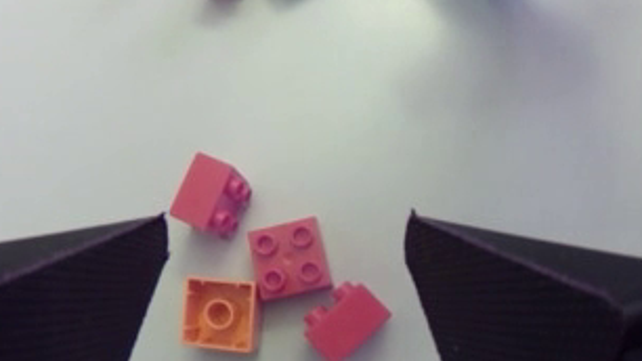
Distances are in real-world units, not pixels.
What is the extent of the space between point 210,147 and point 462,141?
12.8 centimetres

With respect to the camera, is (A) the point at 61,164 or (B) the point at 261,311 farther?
(A) the point at 61,164

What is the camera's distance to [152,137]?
24.4 centimetres

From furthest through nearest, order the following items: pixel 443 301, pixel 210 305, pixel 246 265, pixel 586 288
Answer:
pixel 246 265 → pixel 210 305 → pixel 443 301 → pixel 586 288

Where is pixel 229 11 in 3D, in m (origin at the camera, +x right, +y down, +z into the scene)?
(-0.053, -0.097, 0.260)

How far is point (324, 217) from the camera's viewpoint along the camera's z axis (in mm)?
228

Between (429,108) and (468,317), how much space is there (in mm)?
159

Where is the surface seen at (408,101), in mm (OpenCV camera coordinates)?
(45, -39, 238)

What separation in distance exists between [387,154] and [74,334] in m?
0.179

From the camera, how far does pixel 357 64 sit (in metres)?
0.245

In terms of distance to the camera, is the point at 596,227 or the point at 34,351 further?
the point at 596,227

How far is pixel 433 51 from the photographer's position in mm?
244

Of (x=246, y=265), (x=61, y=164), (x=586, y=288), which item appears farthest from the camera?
(x=61, y=164)

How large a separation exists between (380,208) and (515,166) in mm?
71

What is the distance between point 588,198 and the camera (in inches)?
8.58

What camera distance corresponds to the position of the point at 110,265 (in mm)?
90

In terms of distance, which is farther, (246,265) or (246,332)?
(246,265)

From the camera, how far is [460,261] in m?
0.097

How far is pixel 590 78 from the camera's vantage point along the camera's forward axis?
0.233m

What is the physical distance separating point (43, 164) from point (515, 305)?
26.0 cm

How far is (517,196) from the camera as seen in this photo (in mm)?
222

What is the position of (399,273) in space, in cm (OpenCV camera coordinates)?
(3.7, 4.4, 21.8)

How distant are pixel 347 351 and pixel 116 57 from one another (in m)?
0.207
